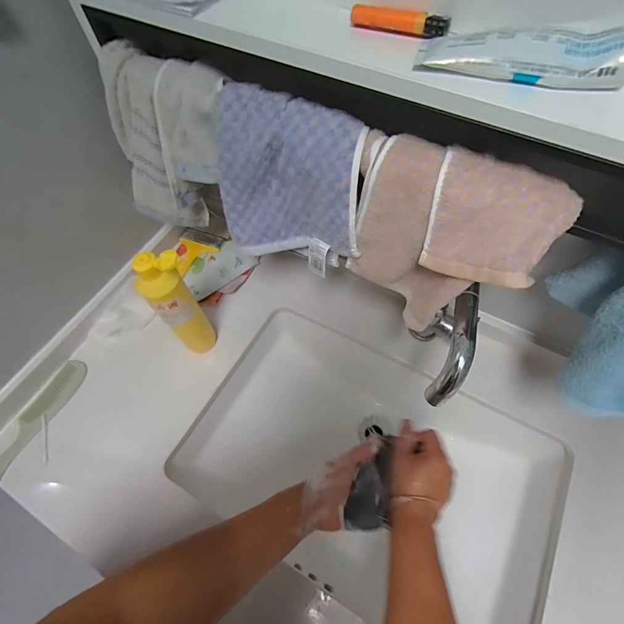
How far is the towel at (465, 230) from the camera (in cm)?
34.9
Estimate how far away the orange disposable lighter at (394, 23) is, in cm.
28.5
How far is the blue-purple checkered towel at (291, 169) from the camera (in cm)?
38.9
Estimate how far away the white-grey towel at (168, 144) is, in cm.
46.0
